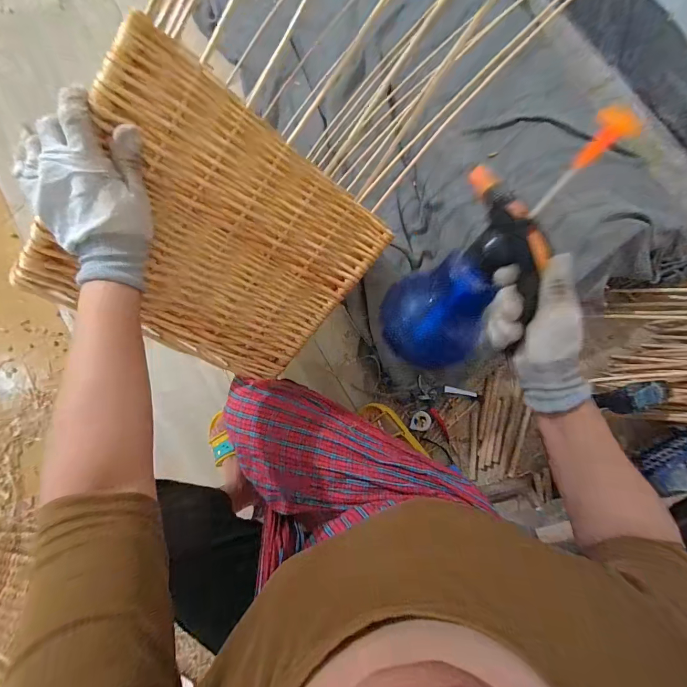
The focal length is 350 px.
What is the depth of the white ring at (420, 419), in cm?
91.3
